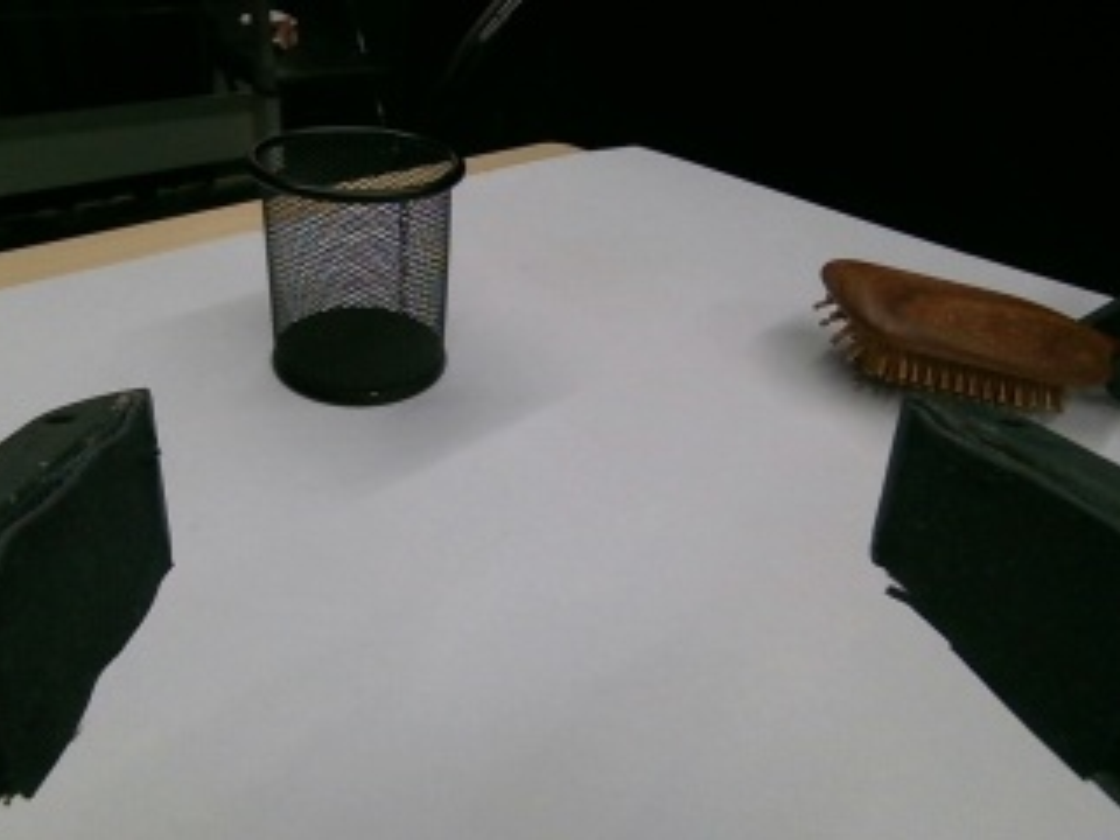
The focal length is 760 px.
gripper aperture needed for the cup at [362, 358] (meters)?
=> 0.075m
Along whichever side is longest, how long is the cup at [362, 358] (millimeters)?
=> 128mm
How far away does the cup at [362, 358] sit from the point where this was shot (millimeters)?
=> 327mm
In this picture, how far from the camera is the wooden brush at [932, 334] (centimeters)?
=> 35.2cm
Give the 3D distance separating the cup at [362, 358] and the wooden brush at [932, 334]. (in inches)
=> 10.4in
